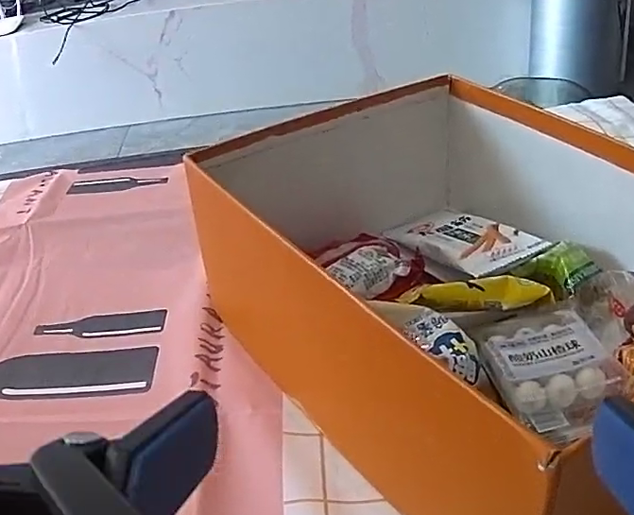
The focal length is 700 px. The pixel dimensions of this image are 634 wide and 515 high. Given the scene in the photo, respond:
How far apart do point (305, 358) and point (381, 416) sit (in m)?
0.066

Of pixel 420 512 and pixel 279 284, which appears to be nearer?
pixel 420 512

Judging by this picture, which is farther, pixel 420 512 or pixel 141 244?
pixel 141 244

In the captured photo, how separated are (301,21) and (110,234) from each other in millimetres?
1331

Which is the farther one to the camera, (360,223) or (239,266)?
(360,223)

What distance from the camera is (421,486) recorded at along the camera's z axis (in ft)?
0.971

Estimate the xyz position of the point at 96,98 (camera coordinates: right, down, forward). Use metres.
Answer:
(-0.605, -0.422, 1.823)

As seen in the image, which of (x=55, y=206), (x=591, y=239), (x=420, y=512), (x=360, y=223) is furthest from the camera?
(x=55, y=206)

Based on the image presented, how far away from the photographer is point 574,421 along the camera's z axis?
1.061 ft

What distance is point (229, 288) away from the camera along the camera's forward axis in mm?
426

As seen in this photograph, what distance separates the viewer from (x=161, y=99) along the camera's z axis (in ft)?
6.037

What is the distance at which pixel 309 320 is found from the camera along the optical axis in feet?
1.090

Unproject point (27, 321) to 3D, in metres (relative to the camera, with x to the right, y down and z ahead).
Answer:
(-0.214, 0.047, 0.488)

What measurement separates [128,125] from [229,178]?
153.5 centimetres

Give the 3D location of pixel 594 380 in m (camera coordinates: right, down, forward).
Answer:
(0.135, 0.062, 0.326)

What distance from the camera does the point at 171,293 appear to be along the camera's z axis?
50.1cm

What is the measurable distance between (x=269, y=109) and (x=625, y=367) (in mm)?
1635

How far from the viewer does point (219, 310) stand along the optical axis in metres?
0.468

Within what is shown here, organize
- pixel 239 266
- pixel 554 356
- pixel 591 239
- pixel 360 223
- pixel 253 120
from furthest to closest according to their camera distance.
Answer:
1. pixel 253 120
2. pixel 360 223
3. pixel 591 239
4. pixel 239 266
5. pixel 554 356

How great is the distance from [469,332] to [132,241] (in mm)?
301

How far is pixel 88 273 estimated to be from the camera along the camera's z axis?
53.0 centimetres

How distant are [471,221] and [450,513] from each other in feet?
0.855

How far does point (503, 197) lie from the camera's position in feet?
1.644
